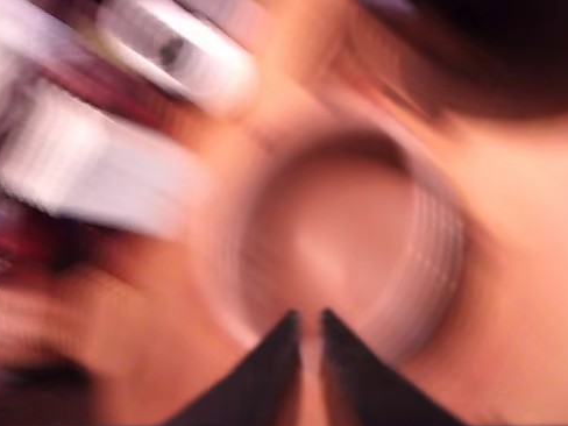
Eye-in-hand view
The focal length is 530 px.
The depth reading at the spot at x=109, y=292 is 24 inches.
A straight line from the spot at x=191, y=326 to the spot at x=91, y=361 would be 6 inches long.
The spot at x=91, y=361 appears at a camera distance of 23 inches.
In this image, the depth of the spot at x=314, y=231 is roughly 17 inches.
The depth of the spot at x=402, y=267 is 16 inches.
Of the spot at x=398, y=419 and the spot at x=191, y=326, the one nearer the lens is the spot at x=398, y=419.
